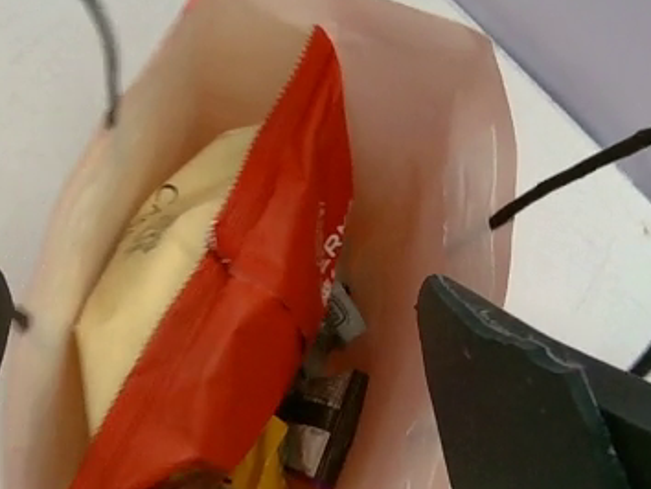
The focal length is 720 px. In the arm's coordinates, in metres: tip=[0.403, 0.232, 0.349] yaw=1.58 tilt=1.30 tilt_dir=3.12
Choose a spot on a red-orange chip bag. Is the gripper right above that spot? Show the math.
Red-orange chip bag: at (212, 374)
Spot straight below the gripper: (193, 377)
Error right in the picture ≈ 0.007 m
Error up in the picture ≈ 0.002 m
Picture right, in the arm's axes = (cos(yaw), sin(yaw)) = (cos(1.58), sin(1.58)) = (-0.009, 1.000)
Picture up, in the arm's axes = (-sin(yaw), cos(yaw)) = (-1.000, -0.009)
Move = error right · picture right + error up · picture up = 0.007 · (-0.009, 1.000) + 0.002 · (-1.000, -0.009) = (-0.002, 0.007) m
New position = tip + move = (0.403, 0.232) + (-0.002, 0.007) = (0.401, 0.239) m
Length of the move = √((-0.002)² + 0.007²) = 0.007 m
Lined up (within 0.02 m)? 0.007 < 0.02, so yes
